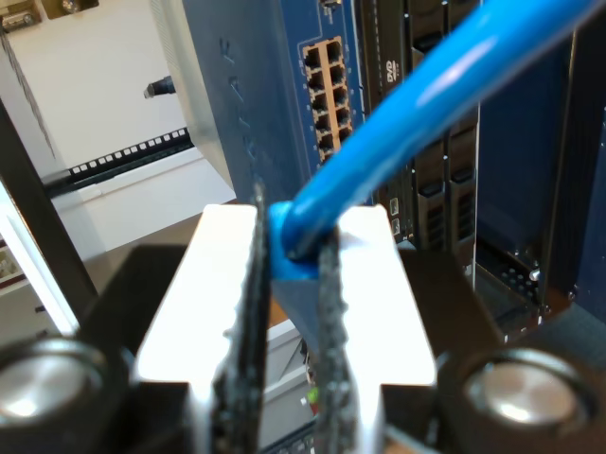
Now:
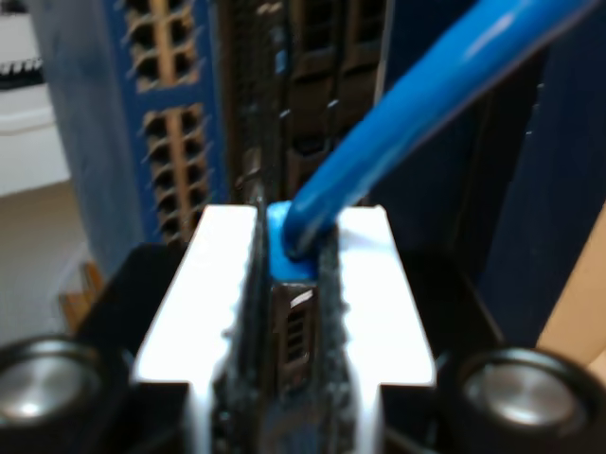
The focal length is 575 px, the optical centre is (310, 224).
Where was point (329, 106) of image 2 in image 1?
[442, 159]
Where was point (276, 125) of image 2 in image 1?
[407, 179]
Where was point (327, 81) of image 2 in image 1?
[439, 144]
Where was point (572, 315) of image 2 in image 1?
out of view
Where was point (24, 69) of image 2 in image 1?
[169, 140]
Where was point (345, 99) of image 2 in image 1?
[453, 153]
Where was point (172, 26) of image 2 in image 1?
[338, 134]
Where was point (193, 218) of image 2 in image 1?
hidden
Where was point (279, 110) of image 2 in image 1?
[408, 169]
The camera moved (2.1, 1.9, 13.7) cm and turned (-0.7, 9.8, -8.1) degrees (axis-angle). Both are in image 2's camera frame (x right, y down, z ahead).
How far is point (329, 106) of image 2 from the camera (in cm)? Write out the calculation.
Same point in image 1: (442, 159)
Lens distortion: small
Without the rotation = (442, 159) rotated by (0.7, -9.8, 8.1) degrees = (350, 166)
Shift in y = 166 - 106 = 60 px
Pixels from centre = 166 - 224 = -58 px
Depth = (focal length * move down - pixels from centre * move ahead) / shift = (575 * 1.9 - (-58) * 13.7) / 60 = (1092.5 - (-794.6)) / 60 = 1887.1 / 60 = 31.5 cm
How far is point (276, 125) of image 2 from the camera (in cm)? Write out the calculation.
Same point in image 1: (407, 179)
Lens distortion: small
Without the rotation = (407, 179) rotated by (0.7, -9.8, 8.1) degrees = (314, 180)
Shift in y = 180 - 125 = 55 px
Pixels from centre = 180 - 224 = -44 px
Depth = (focal length * move down - pixels from centre * move ahead) / shift = (575 * 1.9 - (-44) * 13.7) / 55 = (1092.5 - (-602.8)) / 55 = 1695.3 / 55 = 30.8 cm
